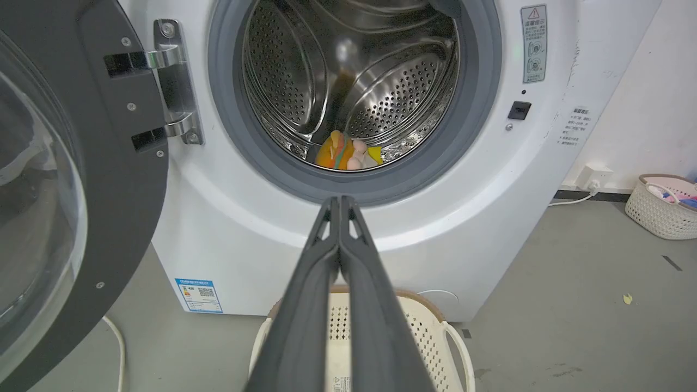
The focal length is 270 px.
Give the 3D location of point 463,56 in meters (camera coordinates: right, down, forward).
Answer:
(0.146, -0.163, 0.321)

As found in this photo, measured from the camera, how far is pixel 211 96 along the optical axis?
0.319 metres

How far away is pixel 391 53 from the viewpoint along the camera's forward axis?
2.114ft

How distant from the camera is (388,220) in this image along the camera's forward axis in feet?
1.392

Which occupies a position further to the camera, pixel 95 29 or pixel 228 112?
pixel 228 112

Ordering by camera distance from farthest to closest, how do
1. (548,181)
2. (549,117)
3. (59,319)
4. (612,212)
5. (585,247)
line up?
1. (612,212)
2. (585,247)
3. (548,181)
4. (549,117)
5. (59,319)

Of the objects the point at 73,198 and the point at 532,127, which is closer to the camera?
the point at 73,198

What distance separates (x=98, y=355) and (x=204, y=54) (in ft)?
1.938

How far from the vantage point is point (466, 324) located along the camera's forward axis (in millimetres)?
593

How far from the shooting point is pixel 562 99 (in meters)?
0.301

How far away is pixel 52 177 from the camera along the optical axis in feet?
0.704

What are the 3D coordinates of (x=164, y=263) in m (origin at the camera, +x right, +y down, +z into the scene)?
(-0.309, 0.127, 0.453)

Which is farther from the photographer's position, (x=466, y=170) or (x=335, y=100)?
(x=335, y=100)

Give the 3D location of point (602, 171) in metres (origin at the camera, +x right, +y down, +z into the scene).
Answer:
(0.963, -0.068, 0.949)

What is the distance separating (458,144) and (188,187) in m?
0.371

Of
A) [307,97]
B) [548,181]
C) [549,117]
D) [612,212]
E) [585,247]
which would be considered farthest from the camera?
[612,212]

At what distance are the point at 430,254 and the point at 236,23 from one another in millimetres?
415

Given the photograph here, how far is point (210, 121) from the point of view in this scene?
1.101 feet

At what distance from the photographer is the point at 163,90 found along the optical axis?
0.306 m

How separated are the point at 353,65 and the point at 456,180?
42.9 cm

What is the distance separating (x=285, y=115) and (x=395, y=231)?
0.464 m

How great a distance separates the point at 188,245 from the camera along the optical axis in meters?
0.428

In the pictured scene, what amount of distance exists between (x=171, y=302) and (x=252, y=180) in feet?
1.335
